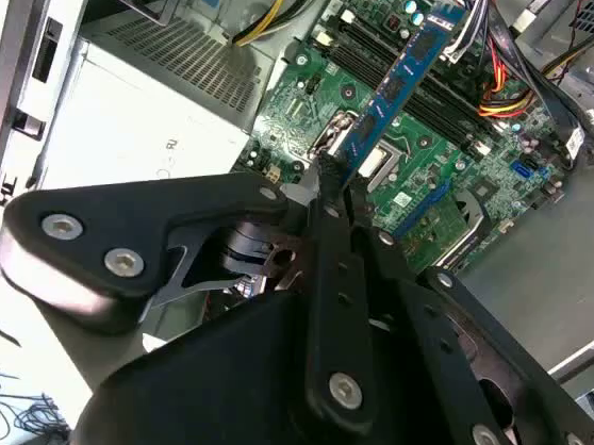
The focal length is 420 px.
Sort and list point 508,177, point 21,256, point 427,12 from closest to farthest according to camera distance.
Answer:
point 21,256
point 427,12
point 508,177

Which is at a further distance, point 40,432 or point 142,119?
point 40,432

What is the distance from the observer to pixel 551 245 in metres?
0.334

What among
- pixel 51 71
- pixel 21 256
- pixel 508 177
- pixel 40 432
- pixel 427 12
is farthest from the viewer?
pixel 40 432

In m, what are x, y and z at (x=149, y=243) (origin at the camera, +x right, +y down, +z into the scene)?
(-0.028, 0.004, 0.079)

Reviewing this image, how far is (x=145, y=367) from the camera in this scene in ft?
0.198

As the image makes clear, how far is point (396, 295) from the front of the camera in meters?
0.098

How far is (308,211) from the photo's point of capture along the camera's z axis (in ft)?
0.419

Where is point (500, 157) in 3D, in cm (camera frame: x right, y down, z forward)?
(16.7, -5.4, 34.2)

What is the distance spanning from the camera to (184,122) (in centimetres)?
19.1

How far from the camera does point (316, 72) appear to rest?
0.310 metres

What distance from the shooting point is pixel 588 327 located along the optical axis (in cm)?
27.4

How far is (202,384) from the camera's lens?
6.2cm

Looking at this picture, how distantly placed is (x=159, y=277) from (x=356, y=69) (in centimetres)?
27.3

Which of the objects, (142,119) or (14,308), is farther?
(142,119)

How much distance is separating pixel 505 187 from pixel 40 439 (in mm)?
2420

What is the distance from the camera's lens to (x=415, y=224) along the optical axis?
36.3 centimetres

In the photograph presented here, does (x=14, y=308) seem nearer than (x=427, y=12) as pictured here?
Yes

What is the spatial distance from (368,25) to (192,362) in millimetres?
279

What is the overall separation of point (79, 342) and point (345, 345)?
43mm

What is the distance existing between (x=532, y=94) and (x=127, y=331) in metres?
0.278

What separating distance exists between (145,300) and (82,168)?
0.527 feet

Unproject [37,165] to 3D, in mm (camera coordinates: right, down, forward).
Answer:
(-124, -27, 201)
